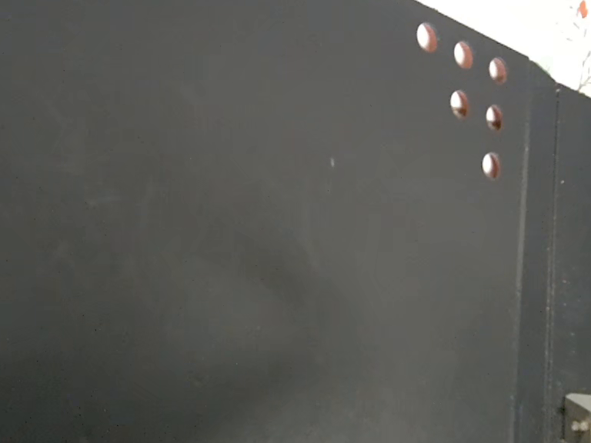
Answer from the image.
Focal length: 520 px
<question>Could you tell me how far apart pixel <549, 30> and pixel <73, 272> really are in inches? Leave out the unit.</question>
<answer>7.6</answer>
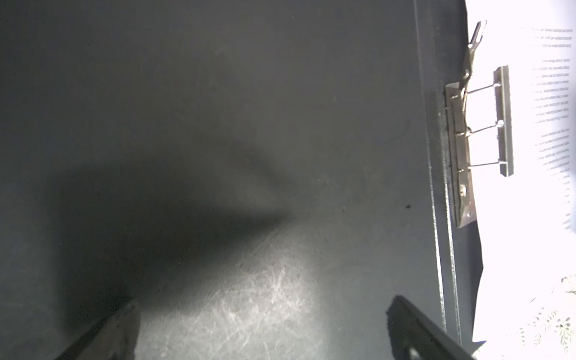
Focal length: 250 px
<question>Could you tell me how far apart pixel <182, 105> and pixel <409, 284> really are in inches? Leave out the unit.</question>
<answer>7.3</answer>
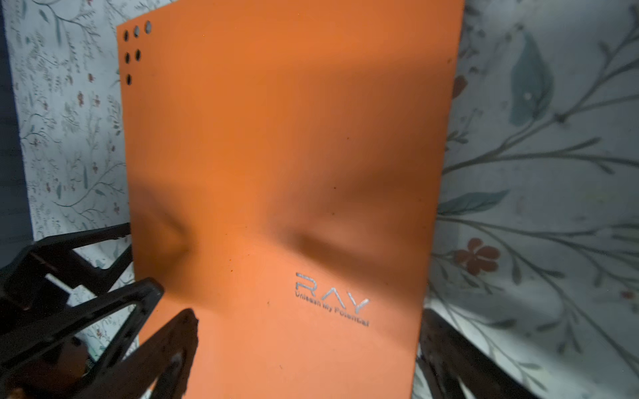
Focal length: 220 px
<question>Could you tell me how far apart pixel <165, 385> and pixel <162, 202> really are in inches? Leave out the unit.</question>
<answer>5.0</answer>
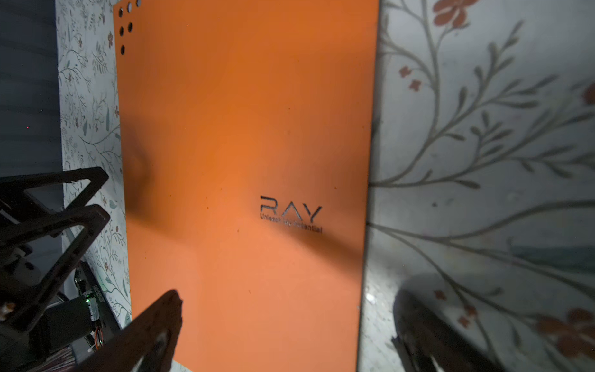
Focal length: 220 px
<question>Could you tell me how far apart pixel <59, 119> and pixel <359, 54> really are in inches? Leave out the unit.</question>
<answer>26.7</answer>
